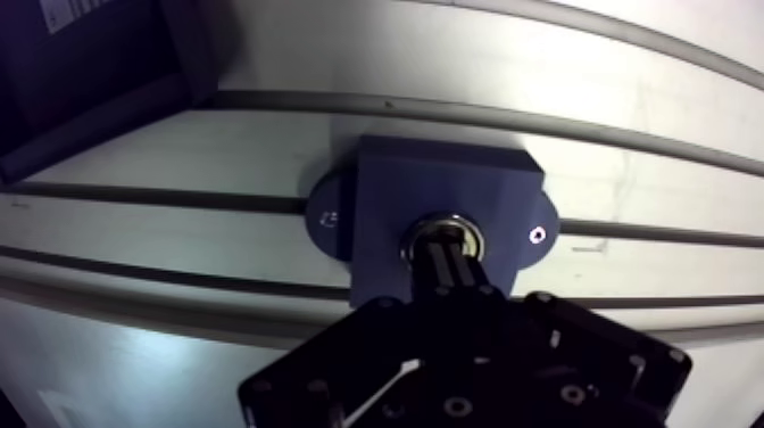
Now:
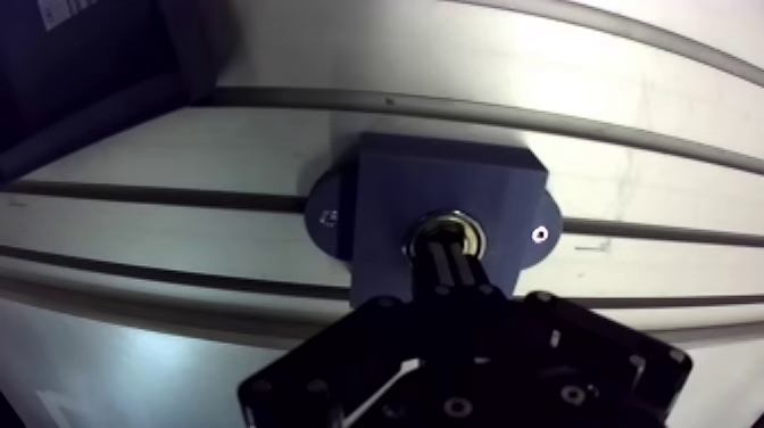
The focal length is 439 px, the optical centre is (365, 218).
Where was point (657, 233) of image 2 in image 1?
[654, 235]
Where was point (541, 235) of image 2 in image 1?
[539, 235]
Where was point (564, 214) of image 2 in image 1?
[561, 215]
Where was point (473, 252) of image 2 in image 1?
[473, 253]
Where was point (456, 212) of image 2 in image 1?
[455, 216]
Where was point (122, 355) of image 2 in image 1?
[123, 355]
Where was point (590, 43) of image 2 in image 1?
[587, 47]
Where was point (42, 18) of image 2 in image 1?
[45, 21]
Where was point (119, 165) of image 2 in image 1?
[121, 167]
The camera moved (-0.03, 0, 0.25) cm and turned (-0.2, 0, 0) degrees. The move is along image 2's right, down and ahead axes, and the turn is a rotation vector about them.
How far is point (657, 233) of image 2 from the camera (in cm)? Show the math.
Same point in image 1: (654, 235)
Lens distortion: too large to triangulate
Estimated depth: about 20.5 cm
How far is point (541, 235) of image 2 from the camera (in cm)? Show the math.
Same point in image 1: (539, 235)
Lens distortion: too large to triangulate
Estimated depth: about 19.3 cm
